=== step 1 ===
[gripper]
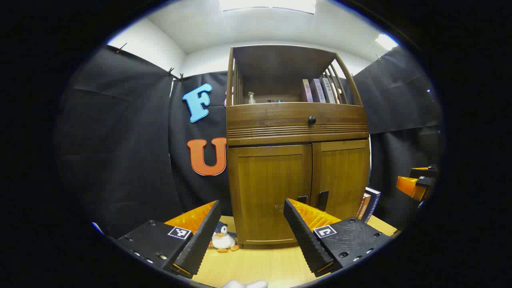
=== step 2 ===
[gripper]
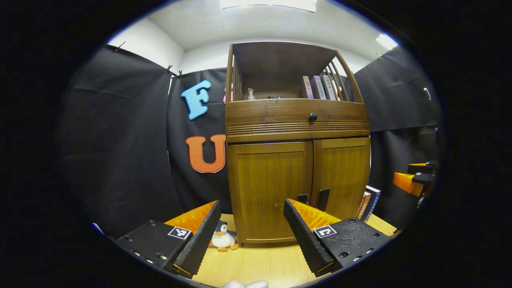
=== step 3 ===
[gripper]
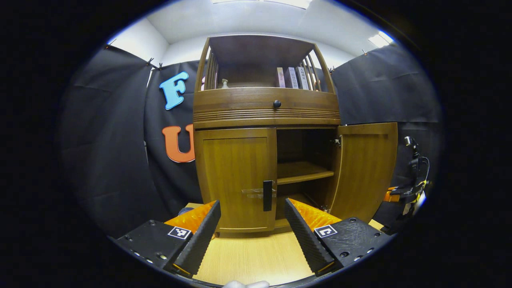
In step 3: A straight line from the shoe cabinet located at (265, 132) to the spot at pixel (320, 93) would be 27.1 centimeters long.
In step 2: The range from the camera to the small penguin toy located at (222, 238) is 39.7 centimeters.
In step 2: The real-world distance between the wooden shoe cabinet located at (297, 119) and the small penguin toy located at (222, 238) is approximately 59.8 centimeters.
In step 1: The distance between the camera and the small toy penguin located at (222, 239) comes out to 39.2 centimeters.
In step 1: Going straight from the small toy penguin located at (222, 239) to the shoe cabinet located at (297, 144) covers 53.0 centimeters.
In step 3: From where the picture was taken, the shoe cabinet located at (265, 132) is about 38.6 centimeters away.
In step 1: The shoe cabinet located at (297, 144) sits 37.1 centimeters from the camera.
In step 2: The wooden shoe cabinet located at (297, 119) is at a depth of 36.2 centimeters.
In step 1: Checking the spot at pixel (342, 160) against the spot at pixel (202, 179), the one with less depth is the spot at pixel (342, 160).
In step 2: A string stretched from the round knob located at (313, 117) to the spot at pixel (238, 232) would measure 54.7 centimeters.
